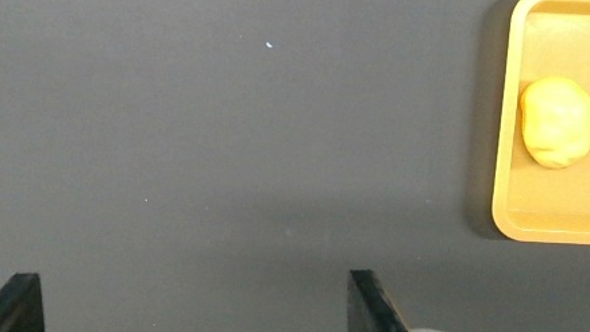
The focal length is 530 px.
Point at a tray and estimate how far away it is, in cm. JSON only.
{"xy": [583, 222], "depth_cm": 55.8}
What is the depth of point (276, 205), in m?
0.575
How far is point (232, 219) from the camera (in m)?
0.577
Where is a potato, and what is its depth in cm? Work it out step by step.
Pixel: (556, 123)
Opposite edges: (557, 77), (557, 168)
Apparent size = 168 - 77 = 91 px
Actual size ≈ 9.1 cm
Distance = focal length · actual size / apparent size = 530 · 9.1 / 91 = 53.0 cm
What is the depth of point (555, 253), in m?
0.575
